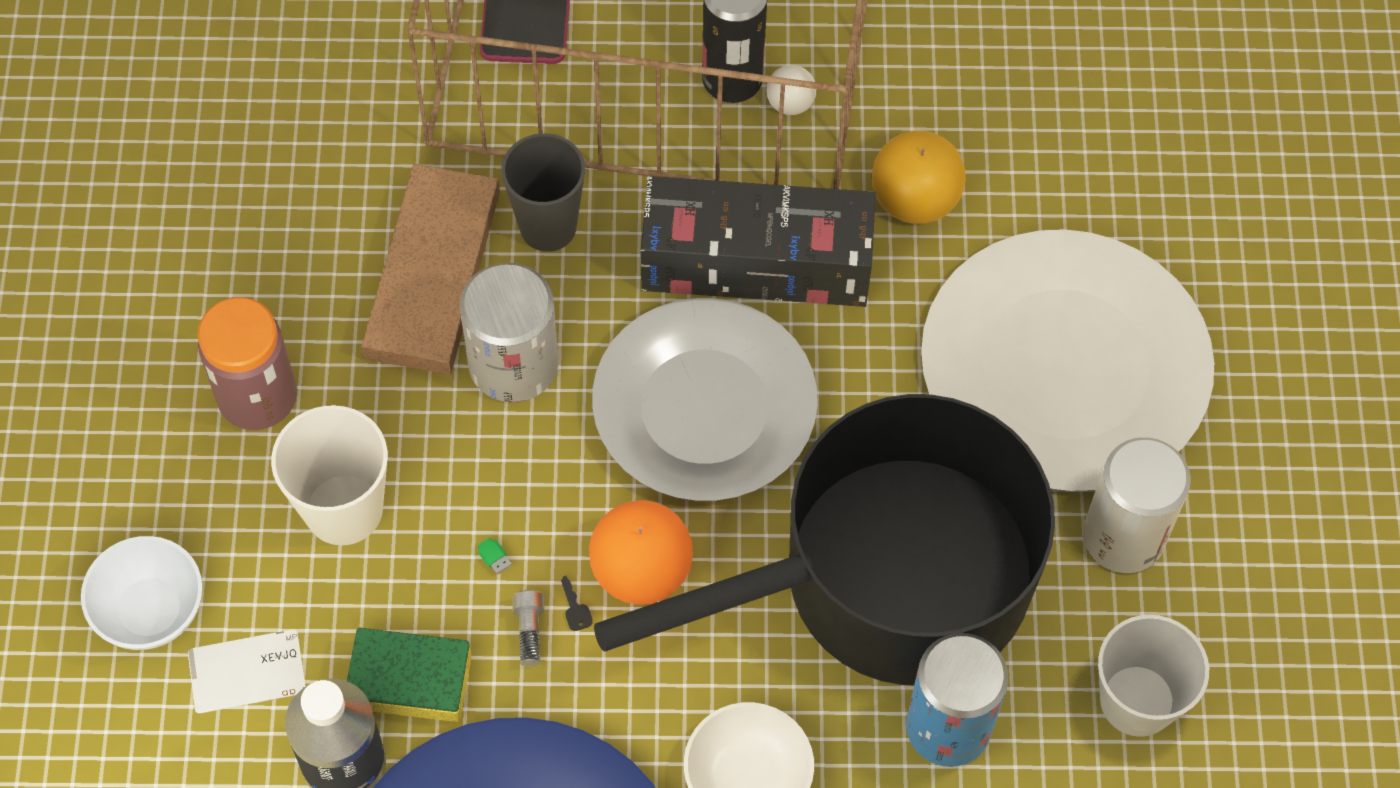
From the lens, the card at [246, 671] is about 206cm away.
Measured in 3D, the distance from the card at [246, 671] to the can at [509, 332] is 33cm.
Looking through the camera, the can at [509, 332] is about 207cm away.
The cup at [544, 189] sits 223cm from the camera.
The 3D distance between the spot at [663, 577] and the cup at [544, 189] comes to 38cm.
